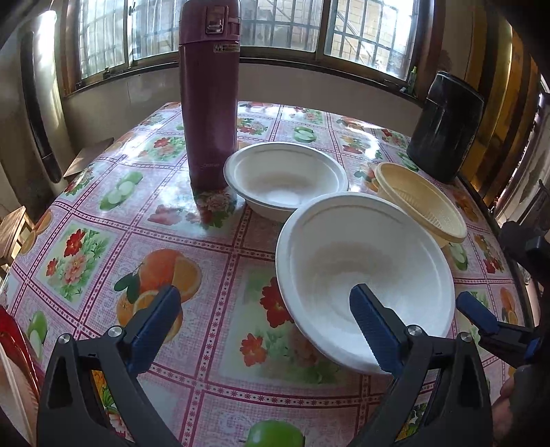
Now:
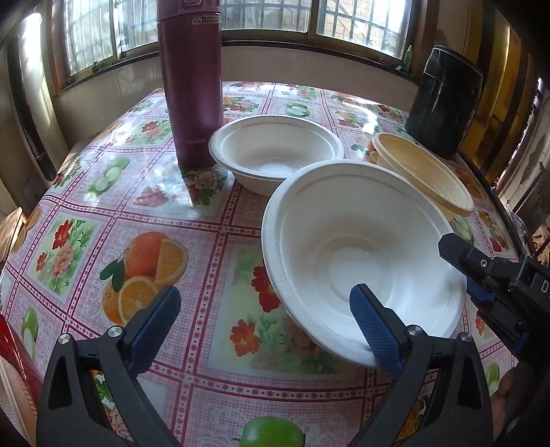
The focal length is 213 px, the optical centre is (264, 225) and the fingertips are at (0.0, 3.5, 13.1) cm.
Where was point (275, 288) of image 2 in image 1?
[285, 301]
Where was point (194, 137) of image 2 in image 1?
[208, 160]
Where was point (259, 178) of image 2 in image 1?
[271, 207]
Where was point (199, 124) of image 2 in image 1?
[215, 149]
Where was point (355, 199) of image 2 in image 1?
[357, 227]
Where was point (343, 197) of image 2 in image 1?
[345, 226]
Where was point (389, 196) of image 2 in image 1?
[387, 225]
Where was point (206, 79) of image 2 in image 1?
[223, 107]
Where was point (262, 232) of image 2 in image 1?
[276, 253]
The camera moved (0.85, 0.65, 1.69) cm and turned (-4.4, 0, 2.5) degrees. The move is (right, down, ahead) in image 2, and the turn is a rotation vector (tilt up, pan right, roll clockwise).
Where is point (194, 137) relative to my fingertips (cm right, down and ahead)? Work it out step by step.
In image 1: (208, 160)
Lens distortion: too large to triangulate
Estimated depth ≈ 20.1 cm
Right of the camera ≈ -7.4 cm
Down from the camera ≈ -9.3 cm
From the fingertips = (right, down, depth) - fingertips = (-7.4, -9.3, 20.1) - (0.0, 3.5, 13.1) = (-7.4, -12.8, 7.0) cm
Between the fingers? no
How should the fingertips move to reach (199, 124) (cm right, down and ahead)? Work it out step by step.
In image 1: (215, 149)
Lens distortion: too large to triangulate
Estimated depth ≈ 19.3 cm
Right of the camera ≈ -6.6 cm
Down from the camera ≈ -10.3 cm
From the fingertips = (right, down, depth) - fingertips = (-6.6, -10.3, 19.3) - (0.0, 3.5, 13.1) = (-6.6, -13.8, 6.2) cm
Between the fingers? no
